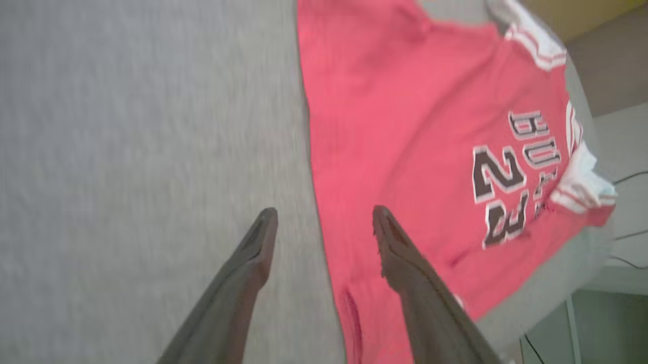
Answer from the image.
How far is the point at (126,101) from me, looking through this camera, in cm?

10.7 cm from the camera.

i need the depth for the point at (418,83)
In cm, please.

Depth: 18.4 cm.

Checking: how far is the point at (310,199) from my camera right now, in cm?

That's 13.8 cm.

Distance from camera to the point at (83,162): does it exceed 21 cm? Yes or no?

No.

